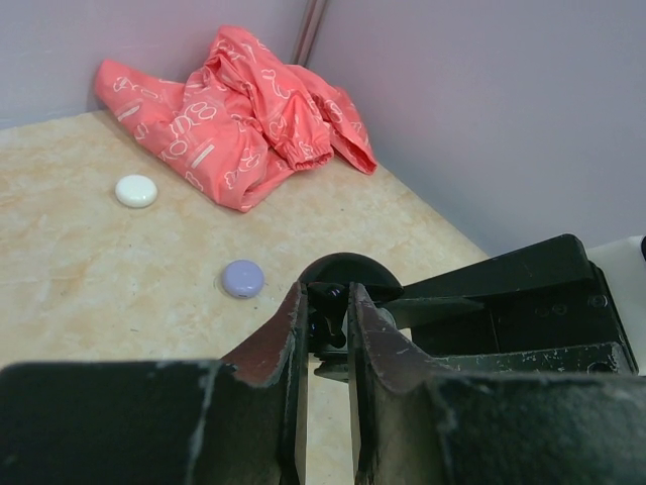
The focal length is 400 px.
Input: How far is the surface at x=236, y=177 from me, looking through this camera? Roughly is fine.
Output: 53 centimeters
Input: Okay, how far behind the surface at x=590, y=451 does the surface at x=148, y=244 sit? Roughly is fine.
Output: 45 centimeters
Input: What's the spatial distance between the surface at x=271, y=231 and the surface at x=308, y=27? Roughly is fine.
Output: 47 centimeters
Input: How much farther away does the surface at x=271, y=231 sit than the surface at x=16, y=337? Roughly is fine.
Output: 19 centimeters
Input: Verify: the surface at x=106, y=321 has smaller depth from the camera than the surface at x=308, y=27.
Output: Yes
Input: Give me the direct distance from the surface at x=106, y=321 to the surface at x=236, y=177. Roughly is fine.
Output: 24 centimeters
